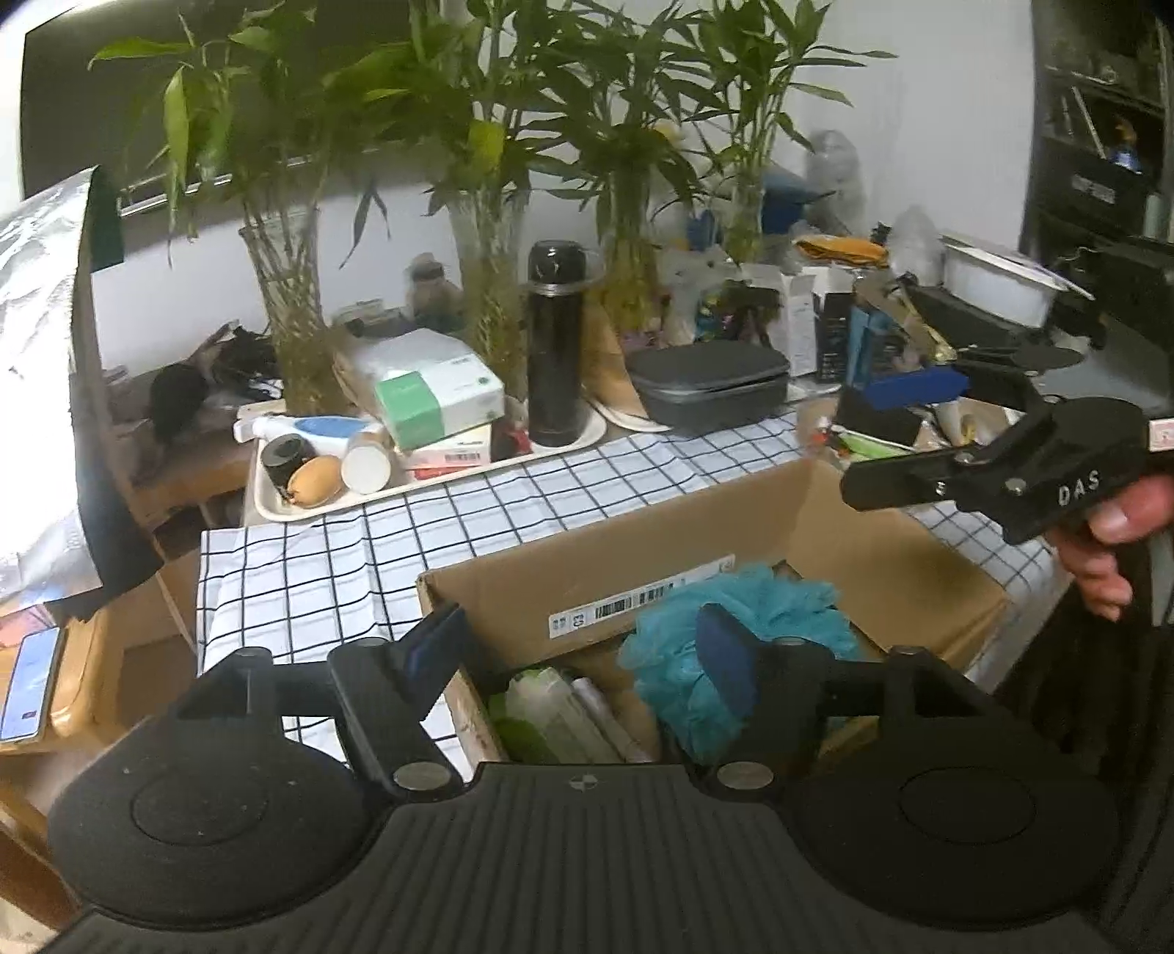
(1) Could you estimate the x, y, z coordinates of the teal bath pouf relative to the camera? I'd like them in mm, and the axes are x right, y up, z backward.
Solution: (93, -58, -265)
(2) pos of the black flask relative to cam, x right, y up, z backward, in mm
Solution: (-28, 159, -590)
